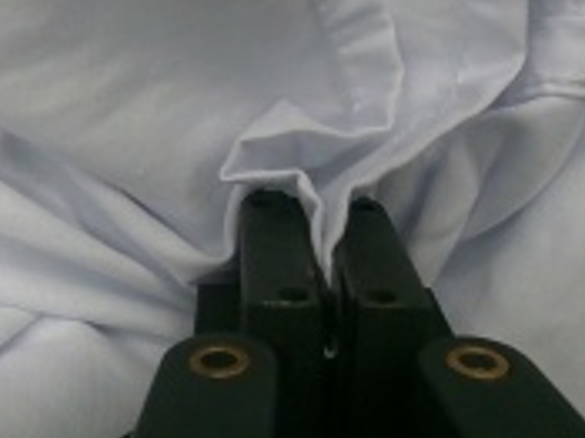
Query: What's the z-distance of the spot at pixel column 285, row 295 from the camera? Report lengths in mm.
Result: I'd estimate 81 mm.
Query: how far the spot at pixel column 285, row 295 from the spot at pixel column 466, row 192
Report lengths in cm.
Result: Somewhere around 3.8 cm.
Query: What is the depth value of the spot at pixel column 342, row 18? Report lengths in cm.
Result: 9.9 cm or so.
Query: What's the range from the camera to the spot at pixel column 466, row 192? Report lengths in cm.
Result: The camera is 10.6 cm from the spot at pixel column 466, row 192.
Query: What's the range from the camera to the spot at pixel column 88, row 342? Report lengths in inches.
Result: The spot at pixel column 88, row 342 sits about 4.9 in away.
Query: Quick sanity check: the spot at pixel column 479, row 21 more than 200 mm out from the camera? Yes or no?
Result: No.
